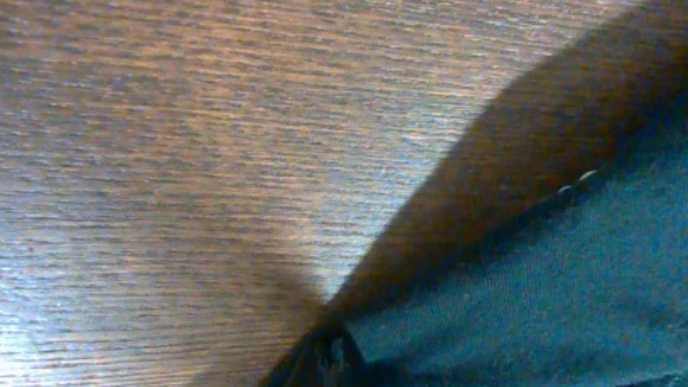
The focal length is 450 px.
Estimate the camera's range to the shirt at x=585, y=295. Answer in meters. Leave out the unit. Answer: 0.104
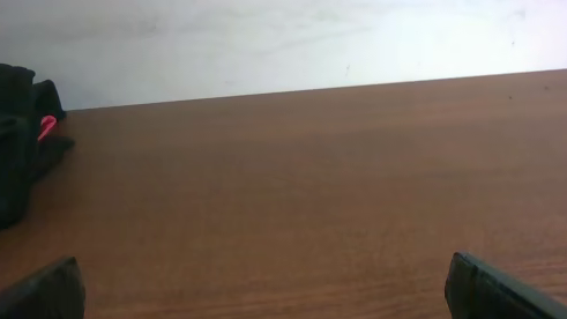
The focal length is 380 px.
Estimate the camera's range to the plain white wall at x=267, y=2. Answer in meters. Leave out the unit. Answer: 0.550
